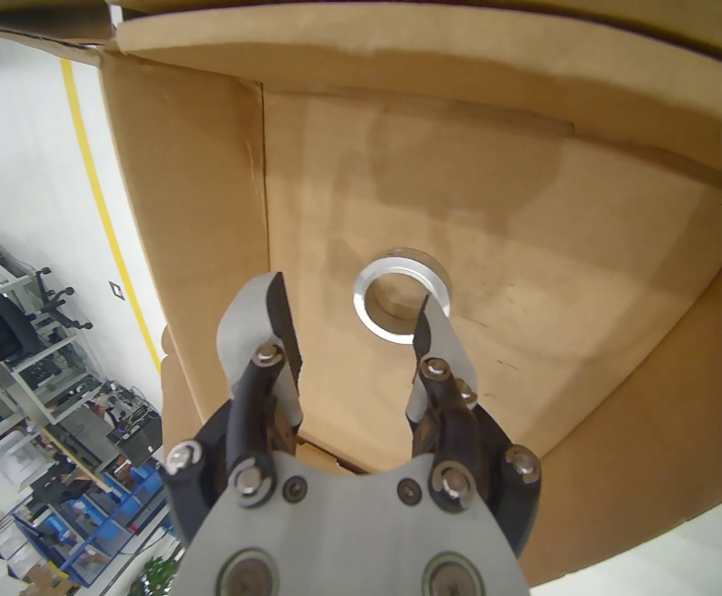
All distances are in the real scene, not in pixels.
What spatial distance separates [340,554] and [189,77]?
6.13 inches

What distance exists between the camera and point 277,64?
0.242 ft

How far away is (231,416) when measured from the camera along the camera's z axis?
75 mm

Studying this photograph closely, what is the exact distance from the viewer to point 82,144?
120.8 cm

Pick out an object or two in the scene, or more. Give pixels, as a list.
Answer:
- silver metal ring (376,327)

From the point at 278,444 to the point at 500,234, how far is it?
0.372 feet

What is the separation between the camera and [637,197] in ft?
0.283

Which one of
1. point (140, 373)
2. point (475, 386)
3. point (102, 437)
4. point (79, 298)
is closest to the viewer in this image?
point (475, 386)

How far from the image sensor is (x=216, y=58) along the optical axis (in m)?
0.075

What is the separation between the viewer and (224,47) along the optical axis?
0.203ft

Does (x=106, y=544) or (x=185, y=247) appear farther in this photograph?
(x=106, y=544)

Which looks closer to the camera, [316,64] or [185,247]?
[316,64]

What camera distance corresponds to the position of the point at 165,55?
0.074m

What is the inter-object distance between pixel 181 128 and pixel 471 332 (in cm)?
16.1

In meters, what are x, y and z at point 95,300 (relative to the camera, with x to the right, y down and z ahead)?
(-1.989, -0.012, 1.993)

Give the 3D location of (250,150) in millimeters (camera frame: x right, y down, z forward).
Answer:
(-50, -75, 131)

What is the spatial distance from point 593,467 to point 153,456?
528.5 cm

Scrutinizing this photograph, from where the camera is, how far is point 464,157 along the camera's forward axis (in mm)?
103
